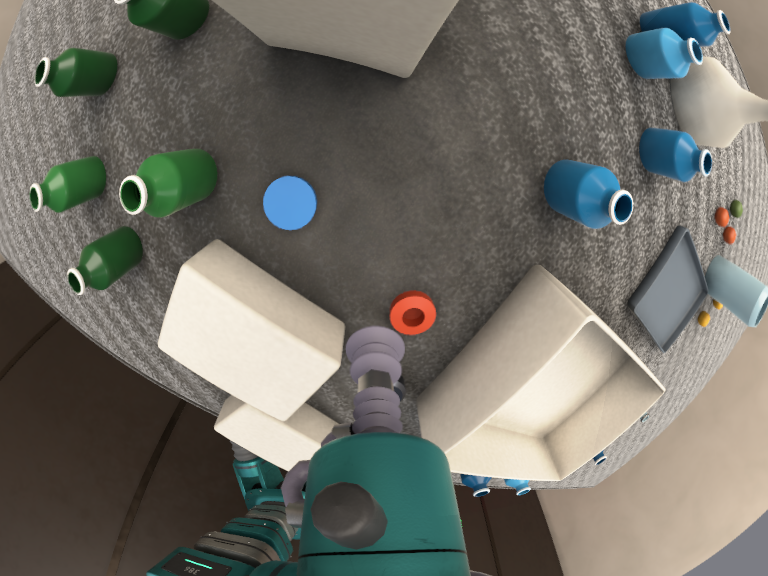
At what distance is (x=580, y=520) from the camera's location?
118.4 centimetres

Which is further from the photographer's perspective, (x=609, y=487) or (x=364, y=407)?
(x=609, y=487)

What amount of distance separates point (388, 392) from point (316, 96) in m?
0.196

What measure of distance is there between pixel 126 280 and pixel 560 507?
2438 mm

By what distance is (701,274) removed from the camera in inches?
9.64

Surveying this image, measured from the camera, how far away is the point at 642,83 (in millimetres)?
155

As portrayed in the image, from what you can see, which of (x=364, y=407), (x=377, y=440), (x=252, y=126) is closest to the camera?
(x=377, y=440)

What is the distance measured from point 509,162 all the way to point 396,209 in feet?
0.324

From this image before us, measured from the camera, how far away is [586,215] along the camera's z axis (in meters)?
0.169

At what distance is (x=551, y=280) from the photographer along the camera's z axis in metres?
0.214

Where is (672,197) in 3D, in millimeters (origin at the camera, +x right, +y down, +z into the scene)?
(333, -104, 210)

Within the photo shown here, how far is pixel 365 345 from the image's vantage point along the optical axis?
11.1 cm

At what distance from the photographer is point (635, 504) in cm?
93.2

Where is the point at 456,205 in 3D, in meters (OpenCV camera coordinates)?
(0.057, -0.064, 0.218)

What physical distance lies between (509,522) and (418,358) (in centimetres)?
186.2

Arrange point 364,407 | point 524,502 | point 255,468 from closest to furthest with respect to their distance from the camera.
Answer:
1. point 364,407
2. point 255,468
3. point 524,502

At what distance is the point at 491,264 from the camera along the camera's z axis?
0.799 ft

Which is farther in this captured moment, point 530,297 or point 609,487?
point 609,487

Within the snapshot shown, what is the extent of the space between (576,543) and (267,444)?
7.166 ft

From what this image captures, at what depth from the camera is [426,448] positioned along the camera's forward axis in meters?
0.064

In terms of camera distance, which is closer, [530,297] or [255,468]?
[530,297]

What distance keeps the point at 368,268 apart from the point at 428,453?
0.618ft

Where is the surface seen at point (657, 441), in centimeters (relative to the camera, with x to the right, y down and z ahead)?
(164.8, 92.5, 104.0)
